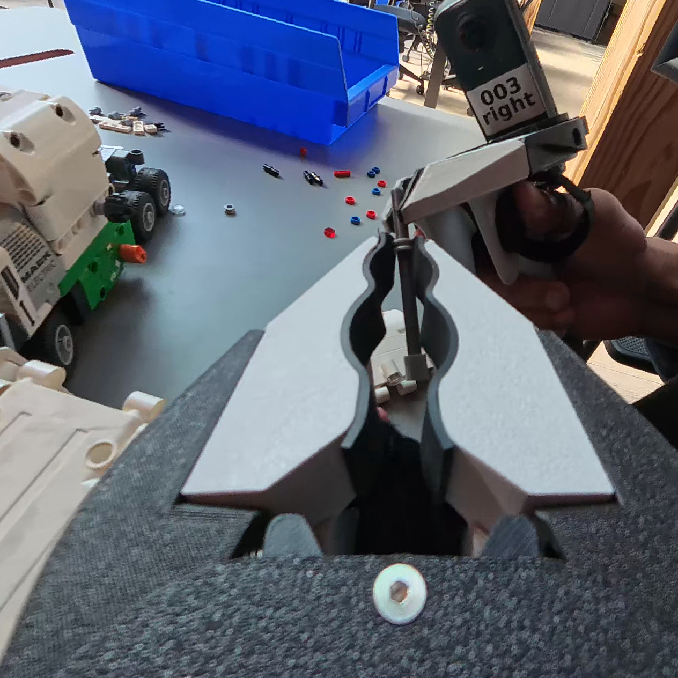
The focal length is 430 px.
How much more distant than the surface at column 465, row 416 is the surface at column 310, row 296? -> 33 mm.
Is the separation between the surface at column 162, row 133 and the camera under 870 mm? (yes/no) -> Yes.
What is the depth value of the surface at column 105, row 154? -> 296 mm.
Check if the surface at column 159, row 301 is closer to camera than the surface at column 265, row 359. (yes/no) -> No.
